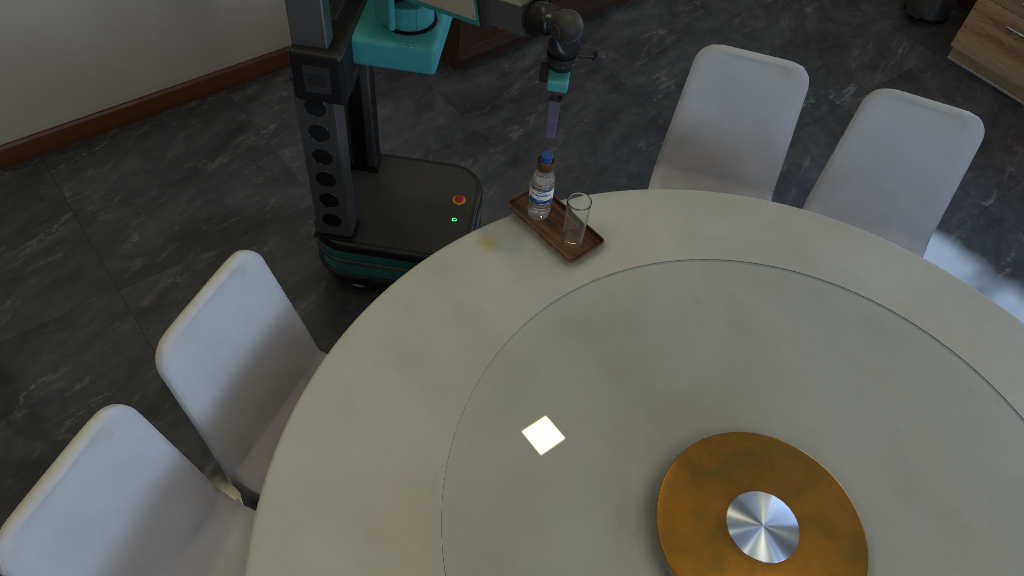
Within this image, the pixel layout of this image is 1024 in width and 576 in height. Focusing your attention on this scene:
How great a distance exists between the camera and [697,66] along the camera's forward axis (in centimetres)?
253.4

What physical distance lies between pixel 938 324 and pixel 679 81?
2124 millimetres

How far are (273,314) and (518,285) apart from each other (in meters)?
0.619

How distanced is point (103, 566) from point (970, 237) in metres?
3.375

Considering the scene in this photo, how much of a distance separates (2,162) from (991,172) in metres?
4.252

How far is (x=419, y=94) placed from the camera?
11.989 ft

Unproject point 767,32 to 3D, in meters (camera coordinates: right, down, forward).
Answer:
(1.349, -1.349, 4.185)

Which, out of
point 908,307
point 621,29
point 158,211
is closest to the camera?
point 908,307

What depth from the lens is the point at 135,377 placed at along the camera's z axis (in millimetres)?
2648

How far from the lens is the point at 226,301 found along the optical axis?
1817 millimetres

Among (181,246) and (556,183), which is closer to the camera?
(181,246)

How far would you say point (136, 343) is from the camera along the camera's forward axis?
2728 millimetres

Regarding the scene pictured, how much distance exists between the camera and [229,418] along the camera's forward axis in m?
1.889

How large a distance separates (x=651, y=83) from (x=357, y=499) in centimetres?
279.2

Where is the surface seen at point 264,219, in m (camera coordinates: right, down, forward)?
(-0.973, -0.269, 3.117)

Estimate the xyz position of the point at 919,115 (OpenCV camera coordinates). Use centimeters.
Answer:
(124.6, -52.7, 242.3)

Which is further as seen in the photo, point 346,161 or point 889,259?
point 346,161

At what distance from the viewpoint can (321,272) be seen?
297.9cm

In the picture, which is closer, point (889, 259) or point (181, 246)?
point (889, 259)

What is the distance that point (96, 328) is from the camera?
275.3 cm

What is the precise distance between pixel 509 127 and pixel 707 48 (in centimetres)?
123.5

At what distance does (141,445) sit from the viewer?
5.423 feet

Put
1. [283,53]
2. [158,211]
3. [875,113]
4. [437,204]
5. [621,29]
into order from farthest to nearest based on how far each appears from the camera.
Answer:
[621,29], [283,53], [158,211], [437,204], [875,113]
